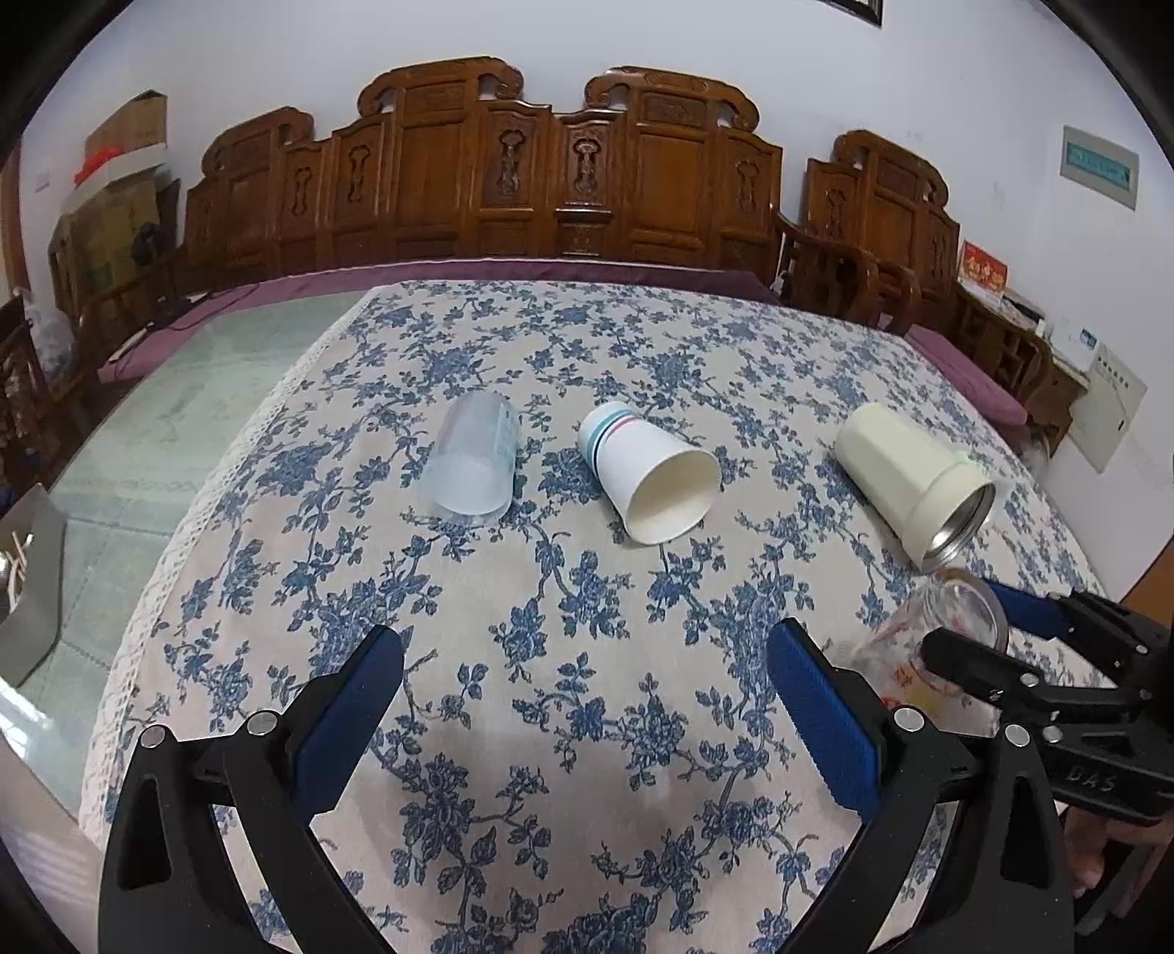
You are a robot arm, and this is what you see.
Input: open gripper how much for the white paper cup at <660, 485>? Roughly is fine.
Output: 6 centimetres.
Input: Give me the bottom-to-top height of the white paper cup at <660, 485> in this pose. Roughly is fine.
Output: 7 centimetres.
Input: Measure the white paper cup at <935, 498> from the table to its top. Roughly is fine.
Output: 9 centimetres.
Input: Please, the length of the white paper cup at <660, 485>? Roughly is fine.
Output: 10 centimetres.
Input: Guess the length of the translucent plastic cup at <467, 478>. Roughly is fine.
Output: 9 centimetres.
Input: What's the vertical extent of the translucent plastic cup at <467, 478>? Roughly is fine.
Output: 5 centimetres.
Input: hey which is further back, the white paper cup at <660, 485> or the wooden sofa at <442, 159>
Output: The wooden sofa.
